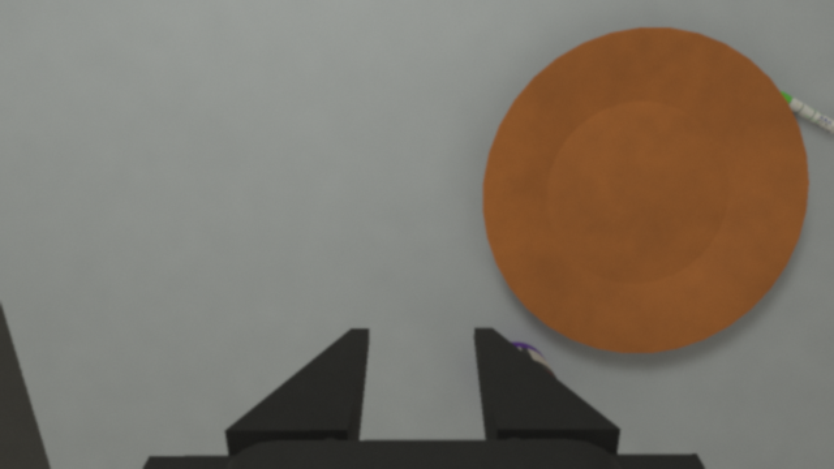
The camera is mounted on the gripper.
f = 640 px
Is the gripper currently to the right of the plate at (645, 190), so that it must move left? no
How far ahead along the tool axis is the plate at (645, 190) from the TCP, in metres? 0.366 m
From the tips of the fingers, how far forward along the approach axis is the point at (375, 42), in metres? 0.395 m
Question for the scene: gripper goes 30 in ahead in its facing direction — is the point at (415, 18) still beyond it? no
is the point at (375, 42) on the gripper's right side no
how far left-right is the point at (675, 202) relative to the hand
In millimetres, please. 218 mm to the right
